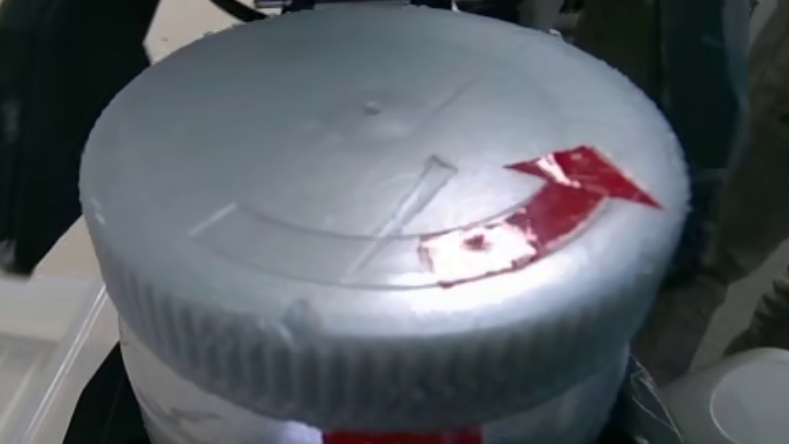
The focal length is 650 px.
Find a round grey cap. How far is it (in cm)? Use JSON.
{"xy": [368, 218], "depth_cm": 5.8}
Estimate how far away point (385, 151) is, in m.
0.064
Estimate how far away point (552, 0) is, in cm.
12.8
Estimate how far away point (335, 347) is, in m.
0.051
